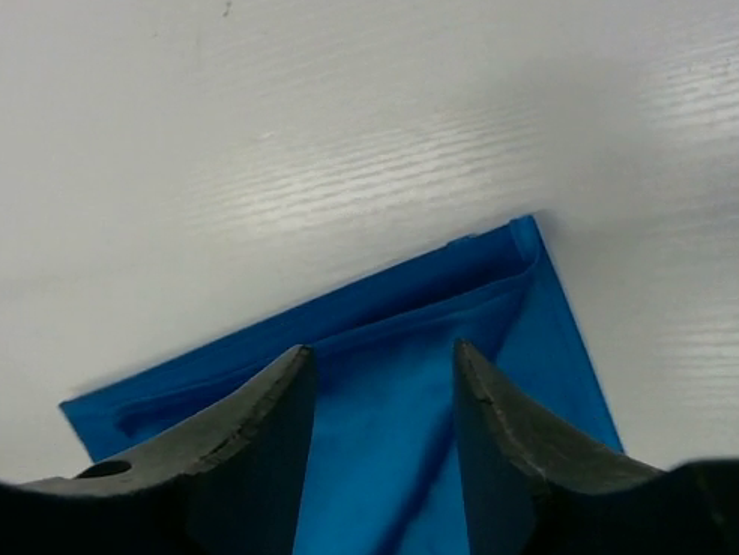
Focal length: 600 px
Please tell me the depth of pixel [62, 301] as seen from the camera. (in millimeters) Just the number.
300
Please tell me the depth of the cloth seen at [386, 456] as seen from the camera. (in millimeters) Just the number.
248
Please tell me the depth of pixel [194, 92] as seen from the camera. (in millimeters) Just the number.
244
